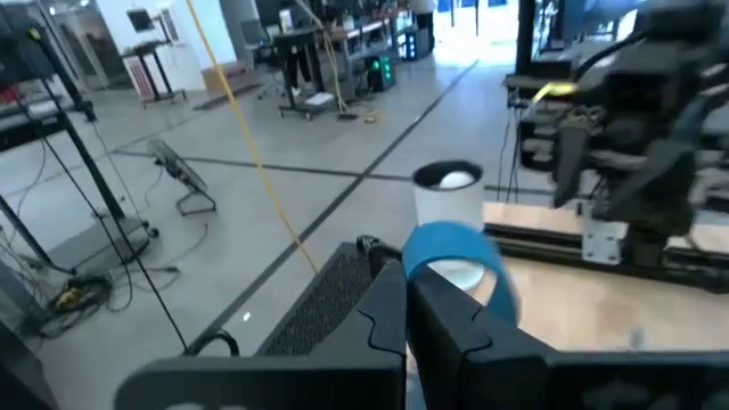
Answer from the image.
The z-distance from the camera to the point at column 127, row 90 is 6.014 m.
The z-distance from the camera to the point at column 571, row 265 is 0.619 m.
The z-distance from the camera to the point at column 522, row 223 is 0.720 m.
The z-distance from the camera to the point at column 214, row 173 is 3.444 m.
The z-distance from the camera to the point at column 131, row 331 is 1.832 m.
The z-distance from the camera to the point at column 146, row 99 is 6.149 m.
